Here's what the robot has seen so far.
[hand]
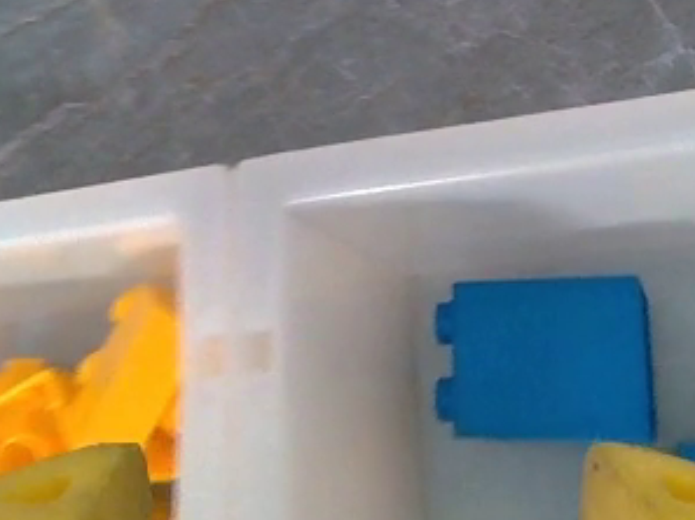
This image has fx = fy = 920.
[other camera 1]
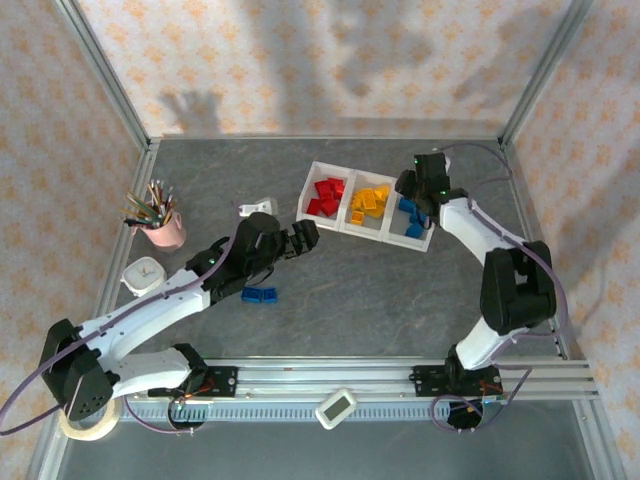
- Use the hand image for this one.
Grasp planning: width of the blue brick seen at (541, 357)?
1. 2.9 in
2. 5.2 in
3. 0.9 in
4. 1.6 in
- 4
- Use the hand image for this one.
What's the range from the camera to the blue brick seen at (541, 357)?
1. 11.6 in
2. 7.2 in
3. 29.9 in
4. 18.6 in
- 2
